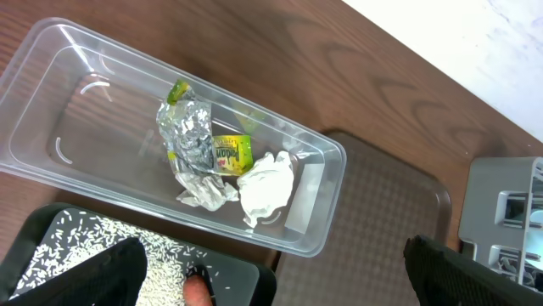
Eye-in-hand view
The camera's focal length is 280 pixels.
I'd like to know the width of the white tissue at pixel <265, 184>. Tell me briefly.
The white tissue at pixel <265, 184> is roughly 0.060 m across.

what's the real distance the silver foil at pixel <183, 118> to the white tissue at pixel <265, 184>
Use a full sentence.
The distance from the silver foil at pixel <183, 118> to the white tissue at pixel <265, 184> is 0.133 m.

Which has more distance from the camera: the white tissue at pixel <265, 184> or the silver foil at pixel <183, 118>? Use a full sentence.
Of the two, the silver foil at pixel <183, 118> and the white tissue at pixel <265, 184>, the farther is the white tissue.

